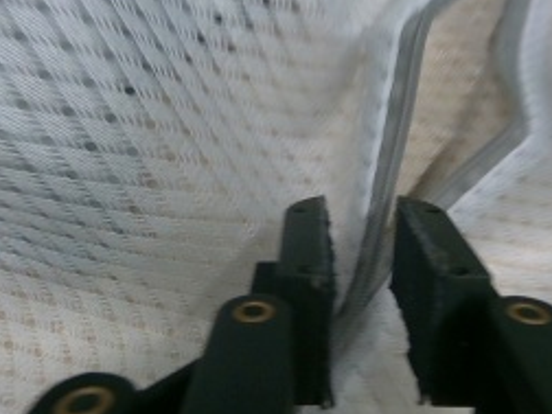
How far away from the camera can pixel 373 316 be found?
10.4 centimetres

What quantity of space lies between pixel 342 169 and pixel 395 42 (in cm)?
4.9

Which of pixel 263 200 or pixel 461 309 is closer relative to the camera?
pixel 461 309

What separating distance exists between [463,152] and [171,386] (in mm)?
109

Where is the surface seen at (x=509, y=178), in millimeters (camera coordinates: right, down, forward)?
(69, -8, 134)

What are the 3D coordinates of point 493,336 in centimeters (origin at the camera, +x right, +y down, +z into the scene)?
(3.1, 1.8, 6.4)

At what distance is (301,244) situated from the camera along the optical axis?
0.083 metres

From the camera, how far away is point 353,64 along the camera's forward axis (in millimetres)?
140

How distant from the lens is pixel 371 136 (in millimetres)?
130

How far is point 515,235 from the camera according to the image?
128 millimetres

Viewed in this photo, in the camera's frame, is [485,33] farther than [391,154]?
Yes

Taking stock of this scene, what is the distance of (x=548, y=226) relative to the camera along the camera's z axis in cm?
12.8

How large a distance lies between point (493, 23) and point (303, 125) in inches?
3.09

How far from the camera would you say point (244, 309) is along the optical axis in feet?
0.237

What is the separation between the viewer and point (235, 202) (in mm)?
134

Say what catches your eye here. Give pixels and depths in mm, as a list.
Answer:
- zipper hem [388, 165]: 126 mm

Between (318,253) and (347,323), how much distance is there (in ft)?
0.101

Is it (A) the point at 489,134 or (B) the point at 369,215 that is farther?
(A) the point at 489,134
